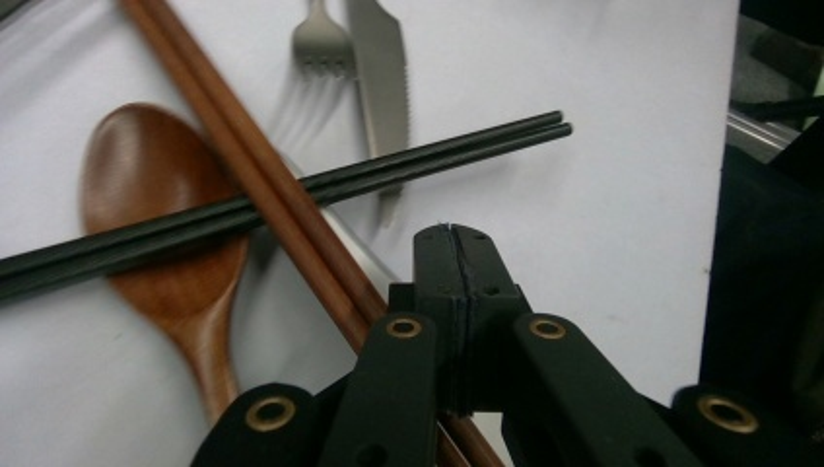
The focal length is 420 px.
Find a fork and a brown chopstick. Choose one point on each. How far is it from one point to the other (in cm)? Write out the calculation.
Fork: at (321, 43), depth ≈ 16.8 cm
Brown chopstick: at (344, 290), depth ≈ 9.4 cm
Difference in the image plane ≈ 9.1 cm
Depth difference = 16.8 − 9.4 = 7.4 cm
Straight-line distance = √(difference in the image plane² + depth difference²) = √(9.1² + 7.4²) = 11.7 cm
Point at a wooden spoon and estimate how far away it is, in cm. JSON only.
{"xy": [152, 176], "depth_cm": 12.1}
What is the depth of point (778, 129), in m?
1.022
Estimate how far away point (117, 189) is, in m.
0.119
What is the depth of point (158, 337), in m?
0.118
